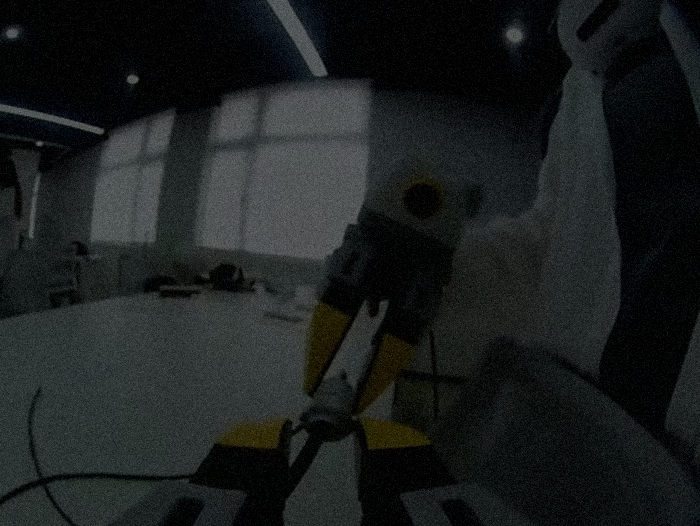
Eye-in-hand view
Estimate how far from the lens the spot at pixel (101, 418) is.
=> ~27.2 centimeters.
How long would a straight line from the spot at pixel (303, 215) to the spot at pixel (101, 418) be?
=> ~231.6 centimeters.
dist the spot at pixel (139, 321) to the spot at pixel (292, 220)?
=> ~185.7 centimeters.
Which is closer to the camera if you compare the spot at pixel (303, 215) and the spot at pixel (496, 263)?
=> The spot at pixel (496, 263).
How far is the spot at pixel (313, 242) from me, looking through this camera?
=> ~249.2 centimeters.
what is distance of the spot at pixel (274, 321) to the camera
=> ~102.6 centimeters.
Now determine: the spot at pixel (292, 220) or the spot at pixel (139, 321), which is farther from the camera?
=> The spot at pixel (292, 220).
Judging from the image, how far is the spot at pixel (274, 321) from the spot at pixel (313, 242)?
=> ~152.0 centimeters.
